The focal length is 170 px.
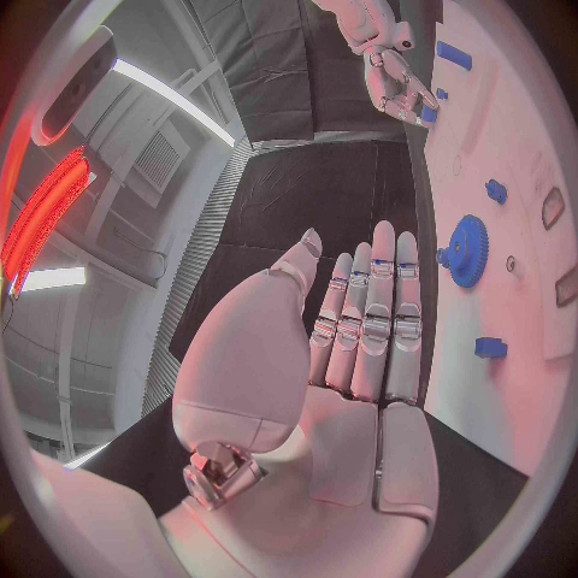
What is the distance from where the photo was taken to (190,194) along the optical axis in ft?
5.30

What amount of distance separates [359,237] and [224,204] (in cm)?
117.5

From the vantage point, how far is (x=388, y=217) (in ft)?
2.27

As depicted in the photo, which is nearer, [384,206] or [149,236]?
[384,206]

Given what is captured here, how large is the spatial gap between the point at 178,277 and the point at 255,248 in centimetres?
90.8

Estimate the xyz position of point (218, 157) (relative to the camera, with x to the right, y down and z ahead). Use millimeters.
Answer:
(-928, -1372, 1689)

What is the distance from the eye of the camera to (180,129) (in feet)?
4.74

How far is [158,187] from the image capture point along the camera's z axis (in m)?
1.48

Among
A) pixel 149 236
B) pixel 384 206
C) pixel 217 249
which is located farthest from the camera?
pixel 149 236

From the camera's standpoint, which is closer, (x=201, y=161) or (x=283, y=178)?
(x=283, y=178)

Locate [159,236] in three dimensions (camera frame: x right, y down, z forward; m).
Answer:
(-1.578, -0.525, 1.532)

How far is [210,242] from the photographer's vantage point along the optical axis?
4.096 feet

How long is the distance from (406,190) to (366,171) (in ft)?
0.82

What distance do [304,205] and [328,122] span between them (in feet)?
2.14

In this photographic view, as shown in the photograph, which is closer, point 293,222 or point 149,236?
point 293,222

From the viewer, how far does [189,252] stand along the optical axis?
4.397 ft

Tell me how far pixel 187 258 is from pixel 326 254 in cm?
128.2

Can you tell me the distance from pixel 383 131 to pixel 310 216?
802 mm

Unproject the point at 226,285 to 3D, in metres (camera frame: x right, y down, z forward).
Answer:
(-0.413, -0.028, 0.994)

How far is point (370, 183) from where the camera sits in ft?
2.54

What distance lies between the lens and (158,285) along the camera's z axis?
1385mm

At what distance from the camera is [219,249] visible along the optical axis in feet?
3.71

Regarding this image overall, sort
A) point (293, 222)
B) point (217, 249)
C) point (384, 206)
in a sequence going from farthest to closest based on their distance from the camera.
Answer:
point (217, 249)
point (293, 222)
point (384, 206)
